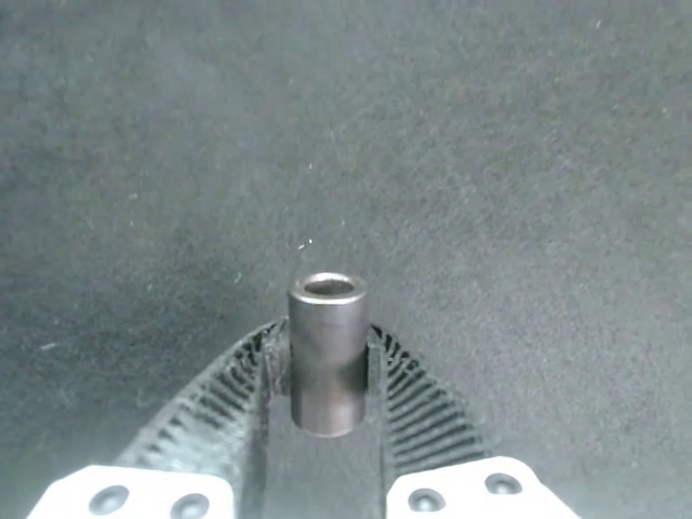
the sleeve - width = 18 mm.
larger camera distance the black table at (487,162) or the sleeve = The black table.
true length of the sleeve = 41 mm.
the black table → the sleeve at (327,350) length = 107 mm.
